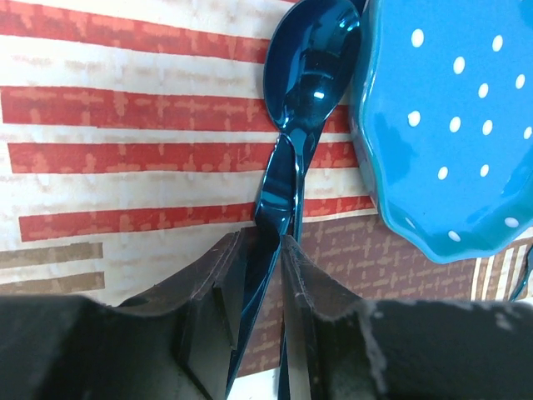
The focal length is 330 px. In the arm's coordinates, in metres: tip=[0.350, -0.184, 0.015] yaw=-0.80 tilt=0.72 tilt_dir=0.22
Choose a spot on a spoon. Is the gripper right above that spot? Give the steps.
Spoon: at (311, 56)
Going straight down, the gripper lands at: (257, 236)
Offset right in the picture ≈ 0.021 m
Offset up in the picture ≈ 0.077 m
Picture right, in the arm's axes = (cos(yaw), sin(yaw)) = (cos(-0.80), sin(-0.80)) = (0.697, -0.717)
Picture up, in the arm's axes = (-sin(yaw), cos(yaw)) = (0.717, 0.697)
Move = offset right × picture right + offset up × picture up = 0.021 × (0.697, -0.717) + 0.077 × (0.717, 0.697) = (0.070, 0.039) m
Target = tip + move = (0.350, -0.184) + (0.070, 0.039) = (0.420, -0.145) m
Length of the move = √(0.070² + 0.039²) = 0.080 m
Lined up (within 0.02 m)? 0.080 ≥ 0.02, so no
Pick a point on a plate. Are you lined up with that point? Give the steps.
Plate: at (441, 118)
Going straight down, the gripper lands at: (257, 236)
Offset right in the picture ≈ 0.102 m
Offset up in the picture ≈ 0.052 m
Picture right, in the arm's axes = (cos(yaw), sin(yaw)) = (cos(-0.80), sin(-0.80)) = (0.697, -0.717)
Picture up, in the arm's axes = (-sin(yaw), cos(yaw)) = (0.717, 0.697)
Move = offset right × picture right + offset up × picture up = 0.102 × (0.697, -0.717) + 0.052 × (0.717, 0.697) = (0.108, -0.037) m
Target = tip + move = (0.350, -0.184) + (0.108, -0.037) = (0.458, -0.221) m
Length of the move = √(0.108² + (-0.037)²) = 0.114 m
Lined up (within 0.02 m)? 0.114 ≥ 0.02, so no
